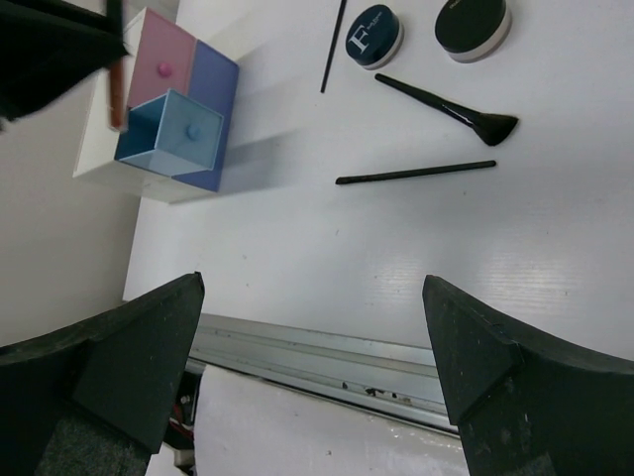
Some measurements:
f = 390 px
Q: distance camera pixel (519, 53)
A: The depth is 33.4 centimetres.
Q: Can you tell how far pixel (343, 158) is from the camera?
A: I'd say 45.0 centimetres.
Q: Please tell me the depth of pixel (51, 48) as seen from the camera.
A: 23.4 centimetres from the camera.
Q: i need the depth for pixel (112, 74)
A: 28.4 centimetres or so.
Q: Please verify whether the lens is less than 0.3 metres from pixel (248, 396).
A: No
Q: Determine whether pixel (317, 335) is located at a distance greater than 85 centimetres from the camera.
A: No
